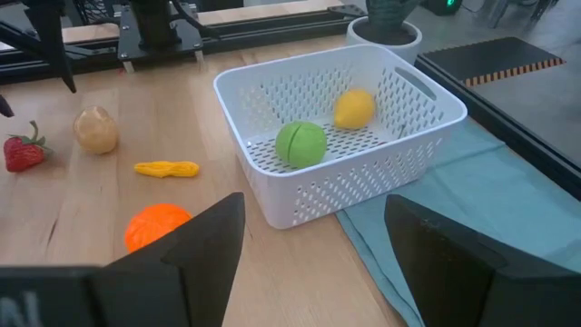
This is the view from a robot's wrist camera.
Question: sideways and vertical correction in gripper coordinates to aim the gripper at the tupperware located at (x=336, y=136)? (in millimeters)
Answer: 44 millimeters to the right, then 42 millimeters down

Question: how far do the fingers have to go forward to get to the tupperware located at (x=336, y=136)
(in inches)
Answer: 9.6 inches

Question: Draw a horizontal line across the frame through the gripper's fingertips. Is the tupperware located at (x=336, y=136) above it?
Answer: yes

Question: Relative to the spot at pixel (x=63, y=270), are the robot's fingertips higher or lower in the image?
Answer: higher

